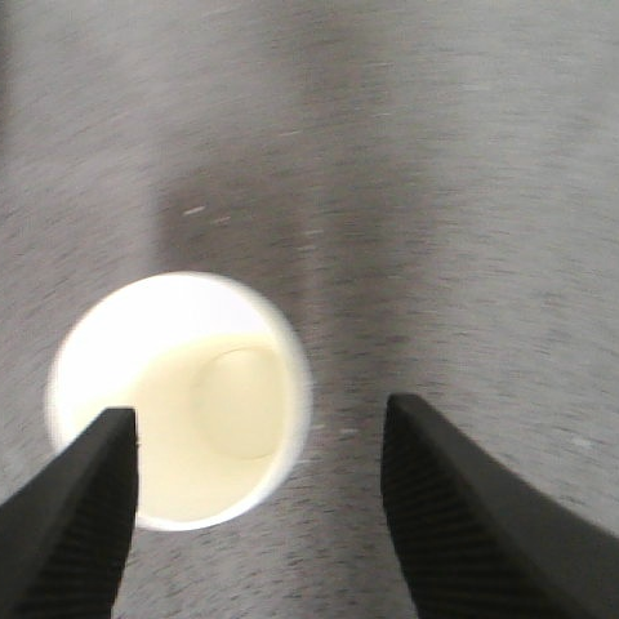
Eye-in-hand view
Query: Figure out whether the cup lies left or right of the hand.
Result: left
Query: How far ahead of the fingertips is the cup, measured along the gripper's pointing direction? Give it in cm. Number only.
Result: 18.2
